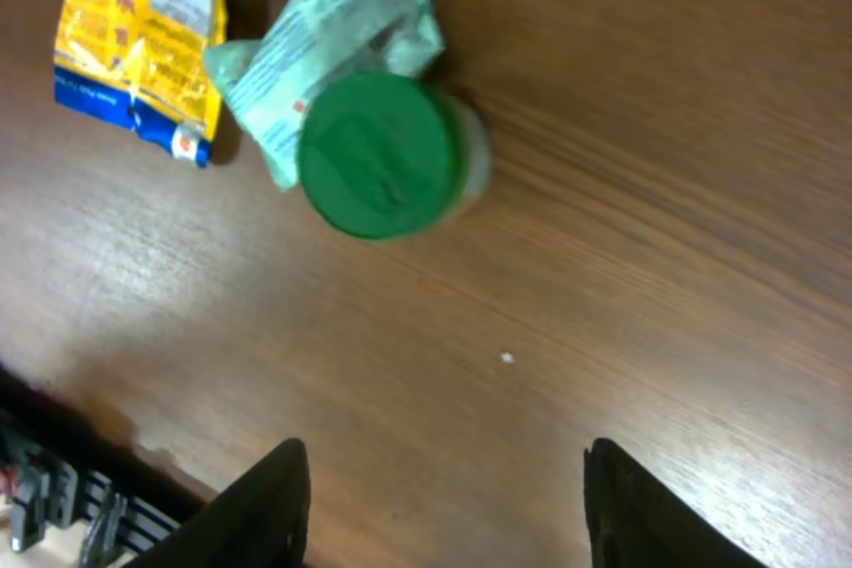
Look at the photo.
- tool tip to the pale green plastic packet at (342, 34): 21.2 cm.
- the green lid at (382, 155) horizontal offset from tool tip: Left by 2.3 cm.
- the green lid at (382, 155) distance along gripper axis: 13.2 cm.
